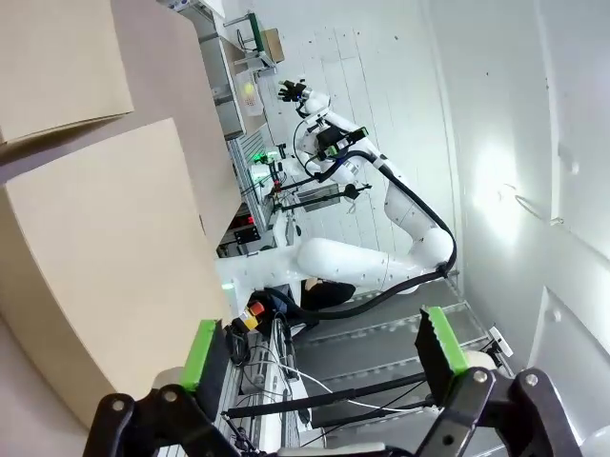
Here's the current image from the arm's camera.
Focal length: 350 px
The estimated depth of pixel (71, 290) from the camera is 0.20 m.
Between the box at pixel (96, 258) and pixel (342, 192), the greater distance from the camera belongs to pixel (342, 192).
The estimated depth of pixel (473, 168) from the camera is 2.91 m.
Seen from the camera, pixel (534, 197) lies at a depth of 2.08 m.
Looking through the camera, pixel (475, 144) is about 2.75 m away.
